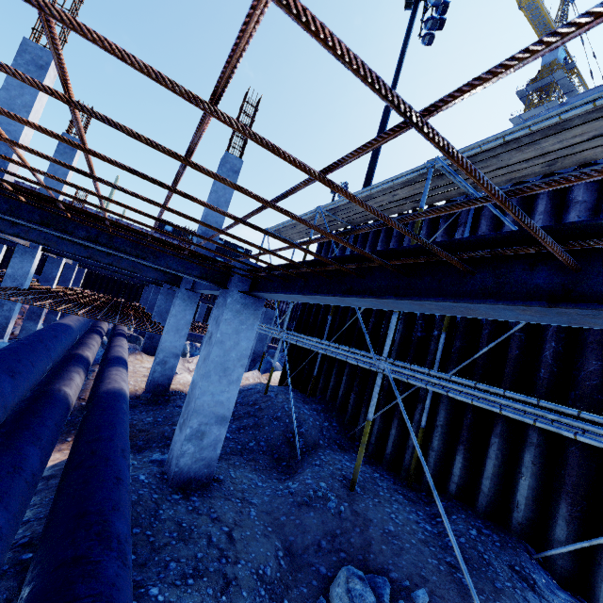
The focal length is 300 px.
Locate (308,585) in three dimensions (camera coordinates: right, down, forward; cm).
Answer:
(8, 319, 339)

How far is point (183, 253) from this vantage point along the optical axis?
12.9 ft

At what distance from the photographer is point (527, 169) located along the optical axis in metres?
5.36

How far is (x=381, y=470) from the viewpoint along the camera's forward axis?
6.40 meters

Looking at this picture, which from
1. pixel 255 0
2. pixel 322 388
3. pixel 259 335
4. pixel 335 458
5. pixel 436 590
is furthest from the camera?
pixel 259 335

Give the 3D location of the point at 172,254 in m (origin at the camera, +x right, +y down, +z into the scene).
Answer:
(-1.84, -0.67, 4.30)

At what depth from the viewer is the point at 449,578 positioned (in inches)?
141

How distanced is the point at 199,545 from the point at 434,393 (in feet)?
16.2

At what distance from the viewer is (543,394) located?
15.3 feet

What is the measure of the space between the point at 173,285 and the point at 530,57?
377 inches

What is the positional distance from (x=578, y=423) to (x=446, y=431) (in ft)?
9.92

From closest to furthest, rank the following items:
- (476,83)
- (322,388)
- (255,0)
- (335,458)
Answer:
1. (255,0)
2. (476,83)
3. (335,458)
4. (322,388)

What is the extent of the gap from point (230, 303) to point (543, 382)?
5.03 meters

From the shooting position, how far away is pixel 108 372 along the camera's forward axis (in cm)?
663

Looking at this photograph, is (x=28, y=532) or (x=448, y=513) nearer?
(x=28, y=532)

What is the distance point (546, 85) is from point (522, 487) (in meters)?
60.5

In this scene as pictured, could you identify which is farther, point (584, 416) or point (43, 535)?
point (584, 416)

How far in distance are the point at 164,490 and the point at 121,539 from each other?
199 centimetres

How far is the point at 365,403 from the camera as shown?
24.8 ft

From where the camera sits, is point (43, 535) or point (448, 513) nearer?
point (43, 535)

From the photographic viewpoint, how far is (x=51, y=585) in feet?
6.31

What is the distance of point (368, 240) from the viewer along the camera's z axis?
369 inches

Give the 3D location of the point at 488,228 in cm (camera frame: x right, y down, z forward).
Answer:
(388, -152, 626)
